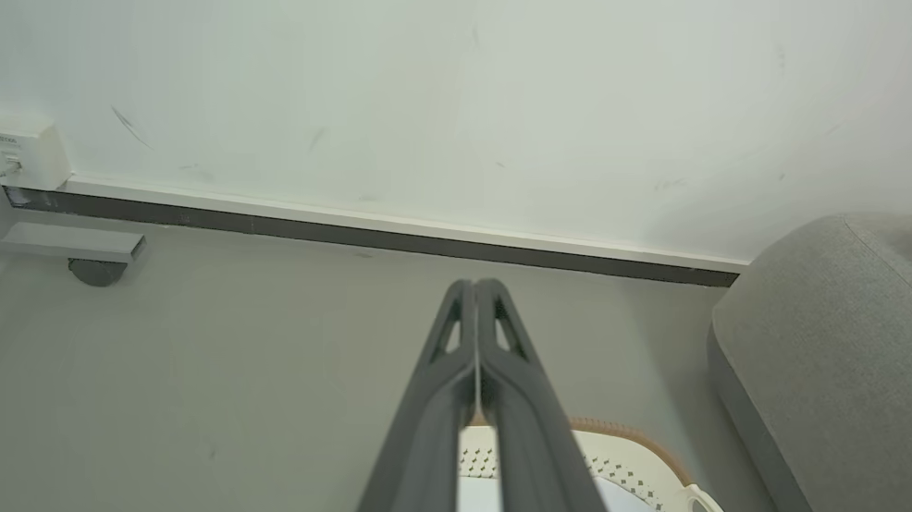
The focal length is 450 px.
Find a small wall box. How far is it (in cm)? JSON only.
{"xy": [18, 138], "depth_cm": 59.5}
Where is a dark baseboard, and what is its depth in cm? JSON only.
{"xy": [47, 201], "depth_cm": 68.7}
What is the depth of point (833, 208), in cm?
80.2
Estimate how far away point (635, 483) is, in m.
0.468
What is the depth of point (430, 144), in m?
0.692
